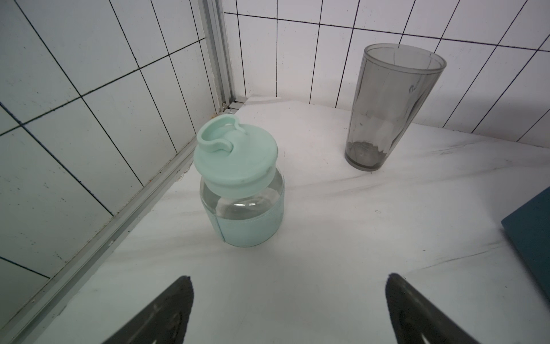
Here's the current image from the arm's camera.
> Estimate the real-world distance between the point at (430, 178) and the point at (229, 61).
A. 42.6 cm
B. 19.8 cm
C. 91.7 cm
A. 42.6 cm
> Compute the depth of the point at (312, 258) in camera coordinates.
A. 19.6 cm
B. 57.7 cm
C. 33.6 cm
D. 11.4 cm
A. 19.6 cm
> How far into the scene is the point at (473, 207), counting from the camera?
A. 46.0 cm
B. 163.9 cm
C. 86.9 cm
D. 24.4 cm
D. 24.4 cm
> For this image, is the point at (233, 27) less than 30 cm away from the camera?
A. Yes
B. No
B. No
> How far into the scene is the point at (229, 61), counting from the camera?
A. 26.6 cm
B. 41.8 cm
B. 41.8 cm
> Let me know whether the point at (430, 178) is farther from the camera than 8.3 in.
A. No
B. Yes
B. Yes
